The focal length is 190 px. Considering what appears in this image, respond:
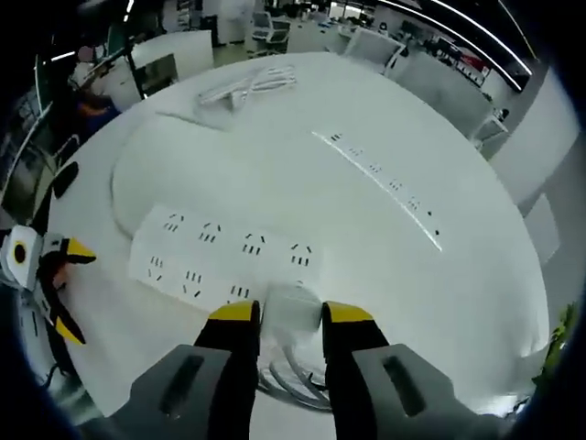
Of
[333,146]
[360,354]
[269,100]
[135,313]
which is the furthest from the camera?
[269,100]

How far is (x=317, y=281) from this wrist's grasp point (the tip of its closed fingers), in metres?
0.073

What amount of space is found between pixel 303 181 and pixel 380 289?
0.169m

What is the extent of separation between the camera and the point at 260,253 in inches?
7.06

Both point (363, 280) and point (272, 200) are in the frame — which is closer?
point (363, 280)

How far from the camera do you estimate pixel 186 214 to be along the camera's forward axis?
195 millimetres

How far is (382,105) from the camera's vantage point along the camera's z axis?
1.343 feet

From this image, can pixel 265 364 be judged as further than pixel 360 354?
Yes

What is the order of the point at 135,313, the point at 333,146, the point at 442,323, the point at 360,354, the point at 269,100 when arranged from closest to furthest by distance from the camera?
the point at 360,354, the point at 135,313, the point at 442,323, the point at 333,146, the point at 269,100

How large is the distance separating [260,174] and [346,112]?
0.834 ft

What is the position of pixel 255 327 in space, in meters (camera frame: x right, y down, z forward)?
(-0.017, 0.052, 0.083)

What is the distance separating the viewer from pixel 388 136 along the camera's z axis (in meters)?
0.341

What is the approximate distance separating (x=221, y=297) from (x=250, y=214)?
104 mm

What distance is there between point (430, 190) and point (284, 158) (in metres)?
0.269

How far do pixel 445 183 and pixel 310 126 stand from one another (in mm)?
300

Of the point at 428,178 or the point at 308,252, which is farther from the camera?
the point at 428,178

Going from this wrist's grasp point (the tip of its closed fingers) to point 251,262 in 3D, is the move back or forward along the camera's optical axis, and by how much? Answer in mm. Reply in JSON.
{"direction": "forward", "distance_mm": 45}

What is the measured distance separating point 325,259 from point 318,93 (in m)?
0.380

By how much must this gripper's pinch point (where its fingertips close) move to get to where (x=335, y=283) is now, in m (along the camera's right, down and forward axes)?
(0.037, 0.014, 0.074)

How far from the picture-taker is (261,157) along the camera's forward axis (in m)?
0.269

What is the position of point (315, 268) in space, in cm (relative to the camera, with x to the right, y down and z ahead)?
(2.6, 5.1, 20.1)

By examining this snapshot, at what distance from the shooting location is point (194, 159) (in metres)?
0.258

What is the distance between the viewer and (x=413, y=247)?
23.2 cm

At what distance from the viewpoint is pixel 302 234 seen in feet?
0.731

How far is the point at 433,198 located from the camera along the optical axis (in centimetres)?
28.1

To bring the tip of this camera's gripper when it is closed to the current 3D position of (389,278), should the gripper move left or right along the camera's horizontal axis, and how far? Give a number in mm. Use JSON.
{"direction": "right", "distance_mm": 109}

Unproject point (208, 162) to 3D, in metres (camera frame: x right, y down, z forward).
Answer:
(-0.120, -0.083, 0.257)
